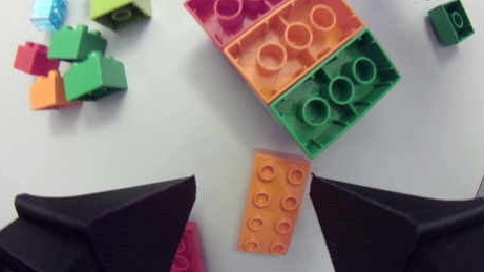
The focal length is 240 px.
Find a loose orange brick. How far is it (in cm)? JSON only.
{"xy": [273, 201], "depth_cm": 12.9}
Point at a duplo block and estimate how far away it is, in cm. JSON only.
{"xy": [294, 48], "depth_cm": 10.1}
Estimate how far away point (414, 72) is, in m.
0.14
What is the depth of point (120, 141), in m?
0.15
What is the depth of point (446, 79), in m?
0.14
